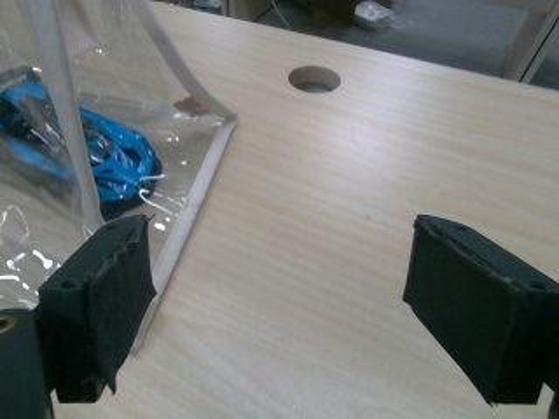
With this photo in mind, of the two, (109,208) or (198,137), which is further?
(198,137)

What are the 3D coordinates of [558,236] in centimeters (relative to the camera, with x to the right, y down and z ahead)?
(18.0, 1.8, 26.4)

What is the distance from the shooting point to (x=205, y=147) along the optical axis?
0.29 metres

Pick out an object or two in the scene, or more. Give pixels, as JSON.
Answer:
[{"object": "car", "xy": [53, 135]}]

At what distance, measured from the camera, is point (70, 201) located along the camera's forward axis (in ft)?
0.82

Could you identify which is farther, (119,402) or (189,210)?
(189,210)

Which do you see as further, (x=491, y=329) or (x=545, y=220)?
(x=545, y=220)

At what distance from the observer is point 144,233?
0.09 meters

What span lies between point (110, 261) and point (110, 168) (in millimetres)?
195

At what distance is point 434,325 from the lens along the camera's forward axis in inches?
3.56

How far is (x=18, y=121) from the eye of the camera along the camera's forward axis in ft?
0.85

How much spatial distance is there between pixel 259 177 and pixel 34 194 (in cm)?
16.1

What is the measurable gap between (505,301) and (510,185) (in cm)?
25.6

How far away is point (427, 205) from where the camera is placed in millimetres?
272

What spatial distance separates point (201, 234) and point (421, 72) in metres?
0.28

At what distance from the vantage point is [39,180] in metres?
0.26

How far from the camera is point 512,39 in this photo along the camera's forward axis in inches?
68.07

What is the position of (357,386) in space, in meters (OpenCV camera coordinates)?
(0.038, 0.087, 0.189)
